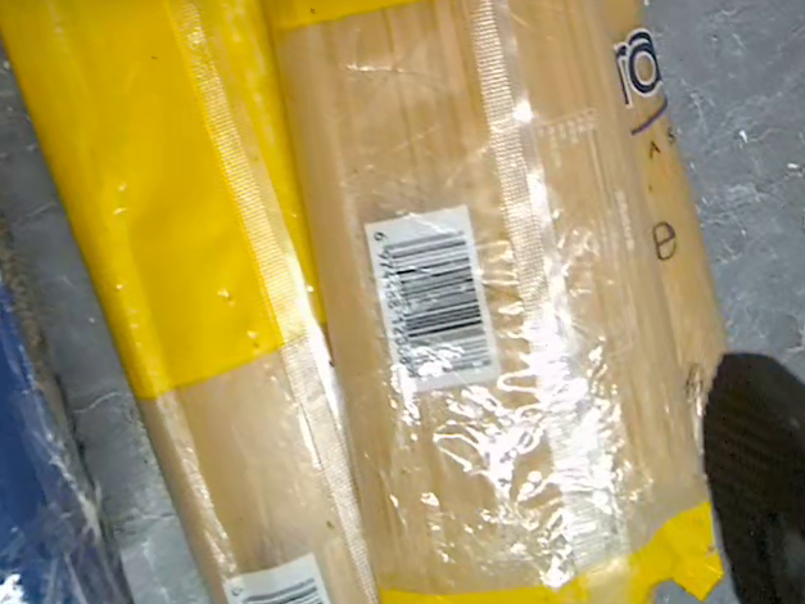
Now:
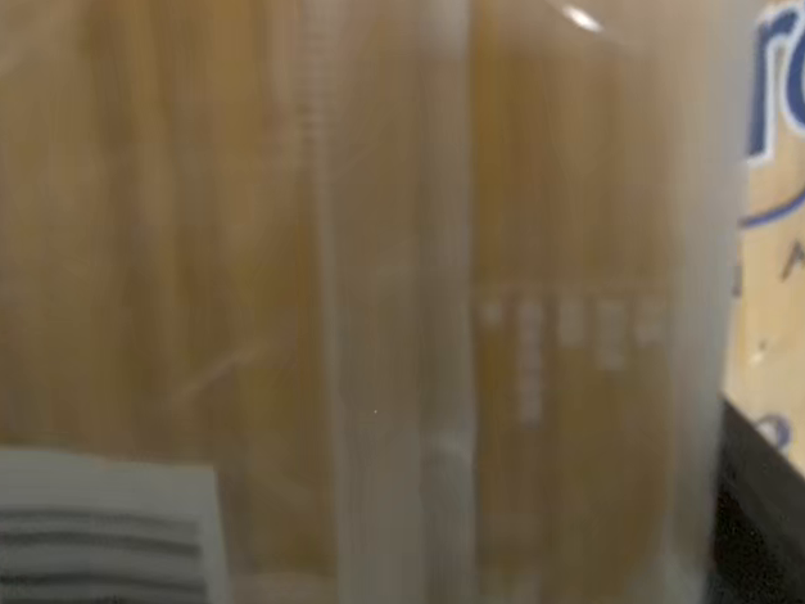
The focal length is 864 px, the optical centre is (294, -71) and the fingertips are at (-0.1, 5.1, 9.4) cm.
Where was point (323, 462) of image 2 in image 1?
[500, 196]
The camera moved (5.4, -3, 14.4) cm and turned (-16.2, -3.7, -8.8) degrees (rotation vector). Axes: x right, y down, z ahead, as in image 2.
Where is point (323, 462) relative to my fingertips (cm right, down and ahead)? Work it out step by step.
In image 1: (500, 196)
Lens distortion: small
Without the rotation = (500, 196) rotated by (16.2, 3.7, 8.8) degrees = (524, -22)
Shift in y = -22 − 462 = -484 px
Pixels from centre = -22 − (-71) = 49 px
Depth = (focal length × move down − pixels from centre × move ahead) ÷ shift = (864 × (-3) − 49 × 14.4) ÷ (-484) = (-2592 − 705.6) ÷ (-484) = -3297.6 ÷ (-484) = 6.8 cm
Right of the camera ≈ 0.2 cm
Down from the camera ≈ 3.9 cm
From the fingertips = (right, down, depth) − fingertips = (0.2, 3.9, 6.8) − (-0.1, 5.1, 9.4) = (0.3, -1.2, -2.6) cm
Between the fingers? no
